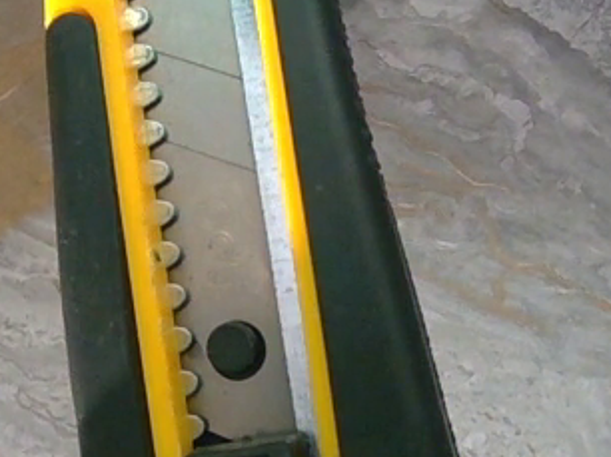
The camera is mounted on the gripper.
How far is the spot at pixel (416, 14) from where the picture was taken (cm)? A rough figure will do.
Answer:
26
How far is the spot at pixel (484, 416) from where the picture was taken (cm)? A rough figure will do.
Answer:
23
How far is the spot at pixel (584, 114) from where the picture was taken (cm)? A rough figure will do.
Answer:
25
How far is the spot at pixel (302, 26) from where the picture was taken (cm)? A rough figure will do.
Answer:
7
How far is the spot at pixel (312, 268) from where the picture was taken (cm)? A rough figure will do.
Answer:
7
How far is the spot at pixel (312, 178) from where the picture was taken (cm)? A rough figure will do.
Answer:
7
